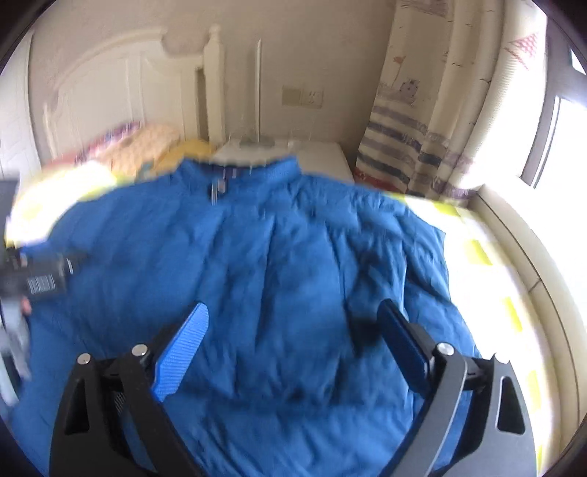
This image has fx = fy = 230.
- Looking at this photo, is pixel (435,335) or pixel (356,96) farther from where the picture was taken?
[a] pixel (435,335) [b] pixel (356,96)
- b
- What's the straight distance from pixel (380,163) over to pixel (174,303)?
[a] 28.7 inches [b] 18.3 inches [c] 11.6 inches [d] 7.4 inches
- a
- What's the distance from my viewpoint to pixel (241,68)?
[a] 15.1 inches [b] 29.1 inches
- b
- So how far is pixel (263,401) from pixel (241,68)?
[a] 5.6 inches [b] 11.0 inches [c] 41.7 inches [d] 21.4 inches
- c
